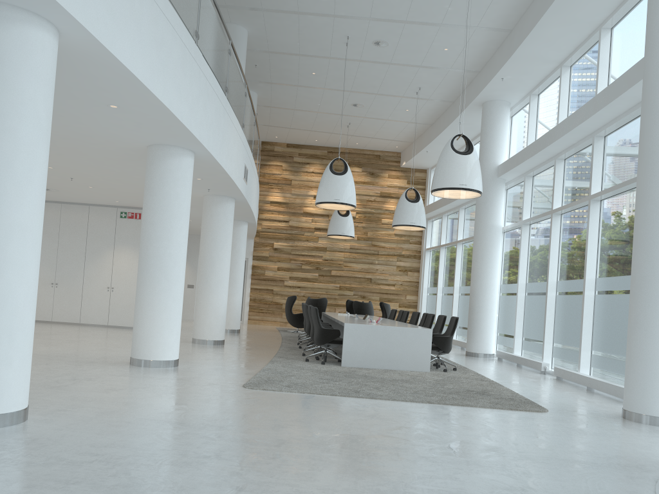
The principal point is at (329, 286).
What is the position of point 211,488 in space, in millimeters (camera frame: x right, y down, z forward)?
(-670, 1147, 3240)

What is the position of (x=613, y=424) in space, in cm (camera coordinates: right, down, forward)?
(306, 148, 614)

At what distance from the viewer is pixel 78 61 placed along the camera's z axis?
5.16 m

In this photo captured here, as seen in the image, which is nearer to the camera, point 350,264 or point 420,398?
point 420,398

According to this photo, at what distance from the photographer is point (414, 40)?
12.1 meters

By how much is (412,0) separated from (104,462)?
982 cm

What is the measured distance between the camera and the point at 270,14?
37.3 feet

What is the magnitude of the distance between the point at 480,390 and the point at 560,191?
540 cm

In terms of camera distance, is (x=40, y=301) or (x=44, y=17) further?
(x=40, y=301)

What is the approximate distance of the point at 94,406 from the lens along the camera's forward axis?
5171 mm

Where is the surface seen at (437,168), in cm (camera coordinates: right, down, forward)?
(185, -202, 979)

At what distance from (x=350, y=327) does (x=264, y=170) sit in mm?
12615

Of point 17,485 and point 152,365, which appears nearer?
point 17,485

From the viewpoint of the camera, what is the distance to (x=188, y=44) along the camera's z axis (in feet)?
22.5

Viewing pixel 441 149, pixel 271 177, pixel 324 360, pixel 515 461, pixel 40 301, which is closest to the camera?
pixel 515 461

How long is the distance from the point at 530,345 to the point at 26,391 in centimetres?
1032

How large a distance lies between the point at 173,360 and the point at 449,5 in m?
8.05

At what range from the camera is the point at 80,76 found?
5.53 m

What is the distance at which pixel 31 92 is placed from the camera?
4284 mm

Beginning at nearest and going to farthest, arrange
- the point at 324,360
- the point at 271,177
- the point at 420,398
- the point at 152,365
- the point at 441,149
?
the point at 420,398, the point at 152,365, the point at 324,360, the point at 441,149, the point at 271,177

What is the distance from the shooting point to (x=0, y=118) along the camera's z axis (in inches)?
163

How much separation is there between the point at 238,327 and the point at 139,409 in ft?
34.8

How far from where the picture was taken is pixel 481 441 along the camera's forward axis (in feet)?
16.0
